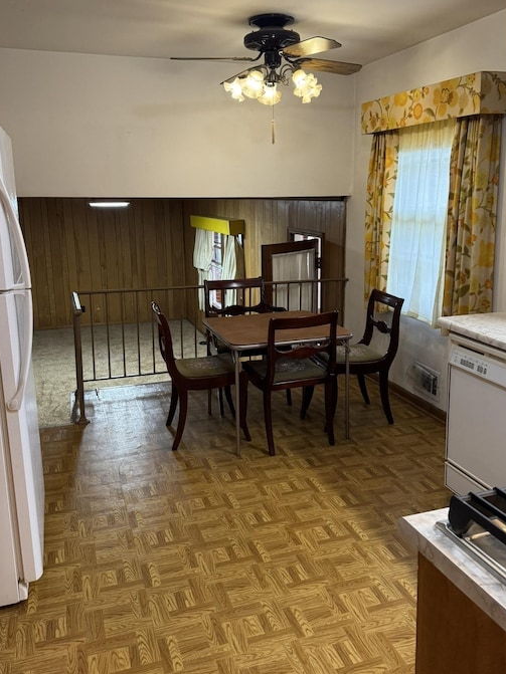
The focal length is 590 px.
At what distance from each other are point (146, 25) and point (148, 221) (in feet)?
21.3

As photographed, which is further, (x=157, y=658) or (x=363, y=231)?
(x=363, y=231)

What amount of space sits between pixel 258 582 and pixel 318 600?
10.6 inches

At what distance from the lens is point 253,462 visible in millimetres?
3593

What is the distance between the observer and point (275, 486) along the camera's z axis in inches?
130

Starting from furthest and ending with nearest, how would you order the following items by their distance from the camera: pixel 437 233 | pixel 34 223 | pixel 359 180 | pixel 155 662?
pixel 34 223
pixel 359 180
pixel 437 233
pixel 155 662

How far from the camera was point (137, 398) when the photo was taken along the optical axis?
481 centimetres

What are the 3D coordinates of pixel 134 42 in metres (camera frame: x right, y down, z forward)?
(-0.80, -1.98, 3.88)

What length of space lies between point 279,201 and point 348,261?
146 cm

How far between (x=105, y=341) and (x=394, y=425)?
19.7 ft

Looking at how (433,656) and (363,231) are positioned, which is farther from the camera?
(363,231)

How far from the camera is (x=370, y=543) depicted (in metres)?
2.74

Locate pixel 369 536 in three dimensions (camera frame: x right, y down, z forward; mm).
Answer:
(549, 938, 2794)

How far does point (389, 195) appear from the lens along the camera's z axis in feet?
14.4

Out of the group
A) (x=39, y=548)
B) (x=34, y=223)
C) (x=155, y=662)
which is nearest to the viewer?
(x=155, y=662)

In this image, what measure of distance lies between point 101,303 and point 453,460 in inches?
315

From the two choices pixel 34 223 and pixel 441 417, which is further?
pixel 34 223

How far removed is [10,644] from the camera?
2217 millimetres

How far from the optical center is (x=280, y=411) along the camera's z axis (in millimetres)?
4455

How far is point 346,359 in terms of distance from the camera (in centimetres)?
382

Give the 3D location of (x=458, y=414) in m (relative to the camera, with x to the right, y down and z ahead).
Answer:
(1.00, 0.38, 2.85)

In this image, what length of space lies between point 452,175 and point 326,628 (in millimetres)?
2677

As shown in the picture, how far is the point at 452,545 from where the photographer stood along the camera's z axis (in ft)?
3.67
